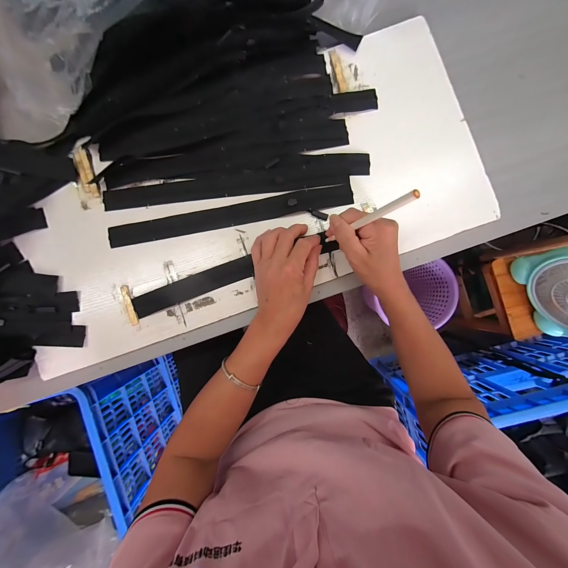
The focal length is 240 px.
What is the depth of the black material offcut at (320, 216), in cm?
34.7
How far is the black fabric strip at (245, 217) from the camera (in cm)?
34.3
